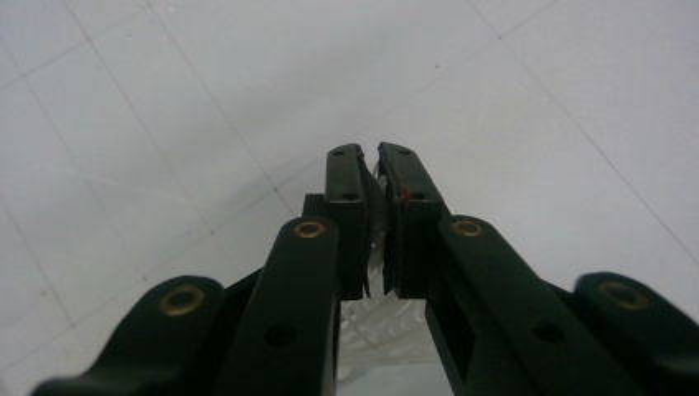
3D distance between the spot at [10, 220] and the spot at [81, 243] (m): 0.030
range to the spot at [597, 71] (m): 0.160
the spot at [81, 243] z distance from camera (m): 0.139
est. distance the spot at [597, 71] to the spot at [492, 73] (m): 0.048
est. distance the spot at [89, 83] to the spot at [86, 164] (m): 0.036
